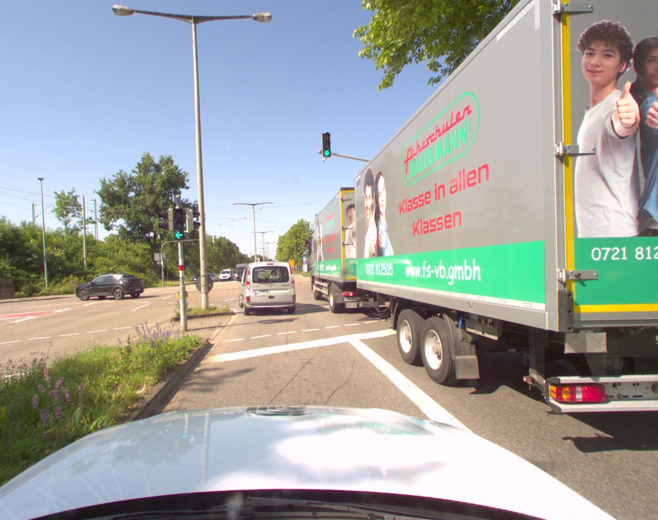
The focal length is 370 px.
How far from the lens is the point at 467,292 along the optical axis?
4.13 meters

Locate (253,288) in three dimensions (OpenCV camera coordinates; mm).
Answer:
(-2477, 904, 11488)

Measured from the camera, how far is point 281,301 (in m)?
11.7

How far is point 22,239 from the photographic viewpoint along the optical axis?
99.8ft

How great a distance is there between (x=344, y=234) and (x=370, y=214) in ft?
9.04

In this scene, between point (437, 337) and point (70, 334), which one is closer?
point (437, 337)

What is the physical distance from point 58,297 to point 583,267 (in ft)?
109

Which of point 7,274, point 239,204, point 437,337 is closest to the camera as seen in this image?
point 437,337

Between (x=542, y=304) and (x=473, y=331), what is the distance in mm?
1393

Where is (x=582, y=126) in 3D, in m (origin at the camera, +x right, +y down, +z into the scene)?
(1.66, -0.88, 2.79)

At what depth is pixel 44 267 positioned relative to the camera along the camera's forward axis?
100 feet

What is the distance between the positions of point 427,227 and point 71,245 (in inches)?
1801

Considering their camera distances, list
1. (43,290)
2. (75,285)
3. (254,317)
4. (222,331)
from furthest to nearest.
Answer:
1. (75,285)
2. (43,290)
3. (254,317)
4. (222,331)

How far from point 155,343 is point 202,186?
8.00 m

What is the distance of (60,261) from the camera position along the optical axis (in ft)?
102

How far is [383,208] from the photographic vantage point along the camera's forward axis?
6738 millimetres

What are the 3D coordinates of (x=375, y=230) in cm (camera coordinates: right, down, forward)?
(83, -56, 735)

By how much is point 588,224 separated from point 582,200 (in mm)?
169

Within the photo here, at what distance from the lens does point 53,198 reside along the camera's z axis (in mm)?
38052

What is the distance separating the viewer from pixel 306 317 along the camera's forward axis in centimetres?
1164

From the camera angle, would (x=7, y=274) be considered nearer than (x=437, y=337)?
No

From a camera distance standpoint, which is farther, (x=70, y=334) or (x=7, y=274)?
(x=7, y=274)

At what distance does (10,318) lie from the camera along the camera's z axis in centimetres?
1359
